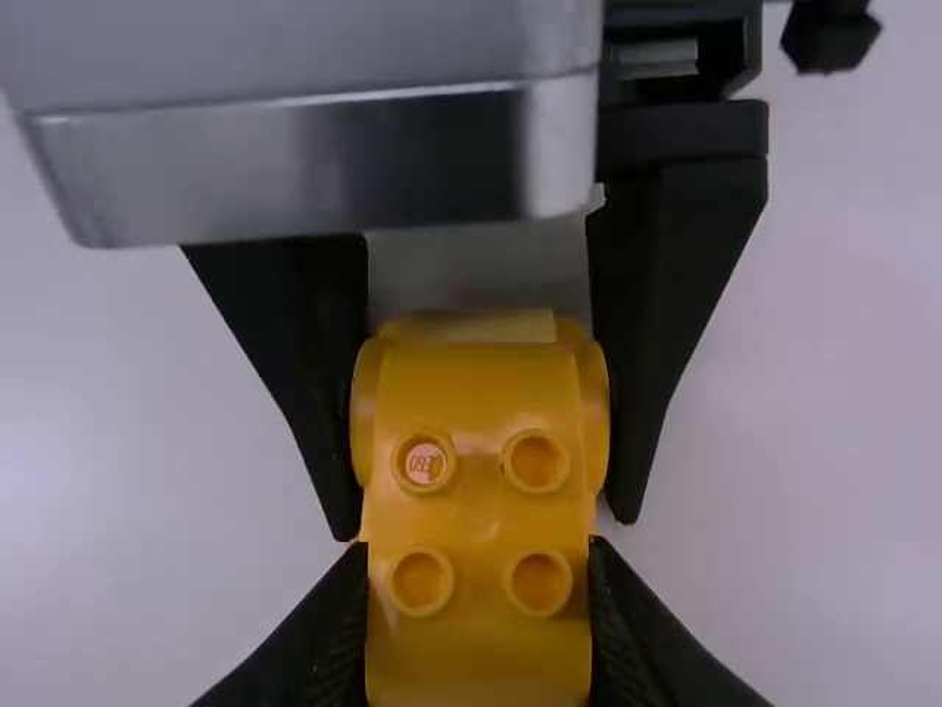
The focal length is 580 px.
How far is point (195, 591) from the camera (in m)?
0.138
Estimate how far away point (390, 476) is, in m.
0.087
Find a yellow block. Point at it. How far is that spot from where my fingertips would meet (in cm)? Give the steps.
Where the fingertips would meet: pixel (476, 572), depth ≈ 9.5 cm
Yellow block: pixel (479, 426), depth ≈ 8.8 cm
Forward = object depth − fingertip depth = 8.8 − 9.5 = -0.7 cm
Right of the fingertips ≈ 0.0 cm
Down from the fingertips ≈ -2.5 cm
Straight-line distance = √(forward² + right² + down²) = √((-0.7)² + 0.0² + (-2.5)²) = 2.6 cm
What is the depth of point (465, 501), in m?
0.085
